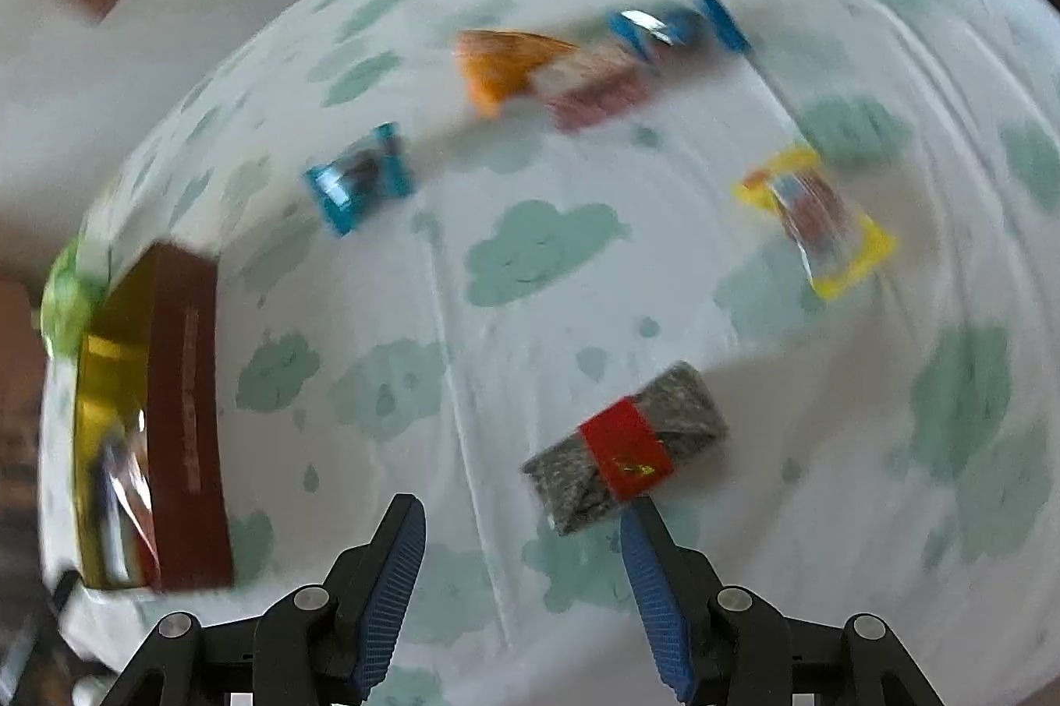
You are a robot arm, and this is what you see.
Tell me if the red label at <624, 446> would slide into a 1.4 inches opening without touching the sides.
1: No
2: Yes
2
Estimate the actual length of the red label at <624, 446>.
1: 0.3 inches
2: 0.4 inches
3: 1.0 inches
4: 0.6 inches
3
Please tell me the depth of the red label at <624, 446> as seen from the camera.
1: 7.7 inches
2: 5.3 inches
2
